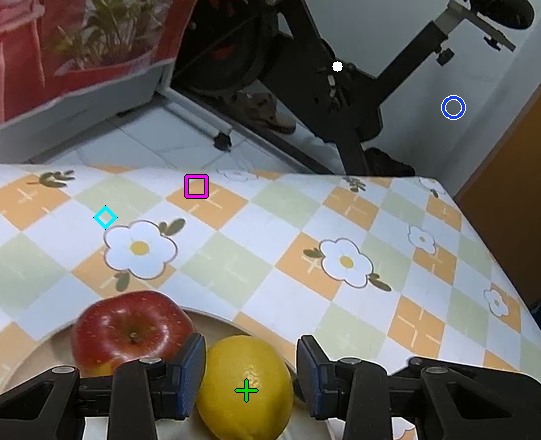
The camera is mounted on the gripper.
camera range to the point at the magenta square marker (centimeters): 36.2
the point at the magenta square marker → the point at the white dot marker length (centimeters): 66.5
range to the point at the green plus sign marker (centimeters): 18.0
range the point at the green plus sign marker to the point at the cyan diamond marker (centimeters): 18.7
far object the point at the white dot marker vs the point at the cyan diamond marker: point at the white dot marker
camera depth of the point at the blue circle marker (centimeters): 120.0
